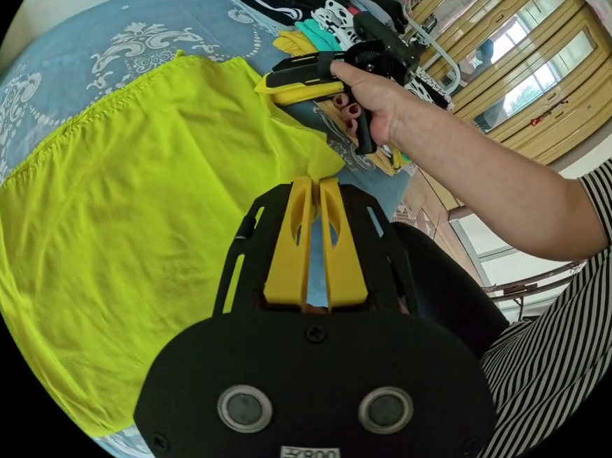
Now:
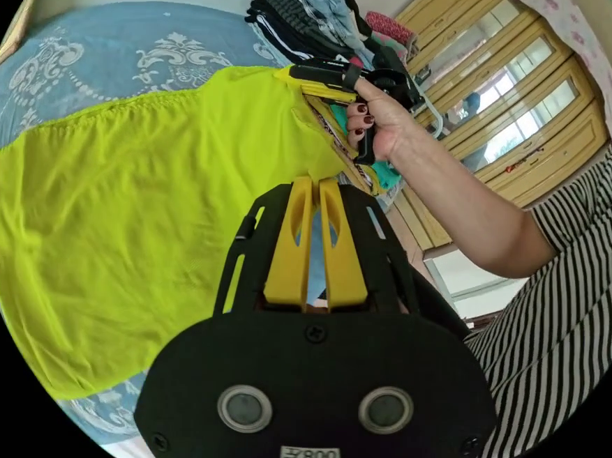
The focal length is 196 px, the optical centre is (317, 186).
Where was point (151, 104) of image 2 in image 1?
[103, 112]
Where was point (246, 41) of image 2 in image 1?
[219, 10]
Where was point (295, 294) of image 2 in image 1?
on the gripper
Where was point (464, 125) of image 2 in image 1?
[480, 76]
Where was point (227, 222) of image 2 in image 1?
[203, 243]
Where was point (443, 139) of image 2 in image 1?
[460, 92]
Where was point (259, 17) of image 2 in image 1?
out of view
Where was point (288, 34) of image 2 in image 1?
out of view
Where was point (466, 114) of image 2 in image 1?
[480, 64]
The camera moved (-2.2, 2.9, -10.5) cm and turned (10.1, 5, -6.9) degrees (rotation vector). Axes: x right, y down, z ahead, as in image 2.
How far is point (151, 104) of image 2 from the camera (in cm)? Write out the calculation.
Match in image 1: (103, 112)
Lens distortion: too large to triangulate
Depth ≈ 27.8 cm
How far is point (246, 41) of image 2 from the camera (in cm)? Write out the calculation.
Match in image 1: (219, 10)
Lens distortion: too large to triangulate
Depth ≈ 62.7 cm
